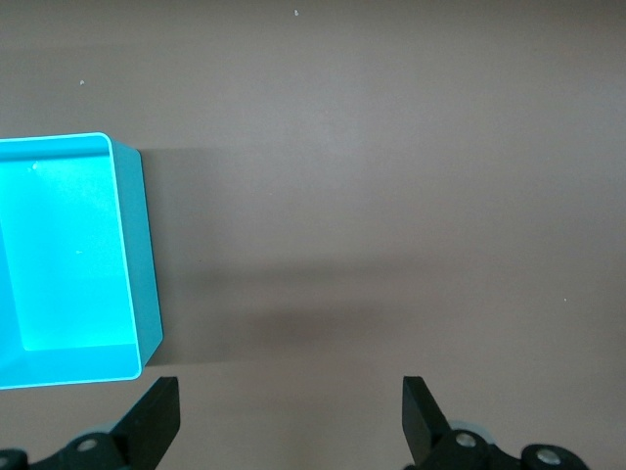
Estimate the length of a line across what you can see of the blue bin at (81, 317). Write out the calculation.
True size ≈ 31.6 cm
Edge pixels: (65, 135), (82, 382)
Size in the image = √((82 − 65)² + (382 − 135)²) = 248 px
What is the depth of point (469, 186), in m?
0.56
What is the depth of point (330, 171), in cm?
55.0
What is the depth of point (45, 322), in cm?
57.7
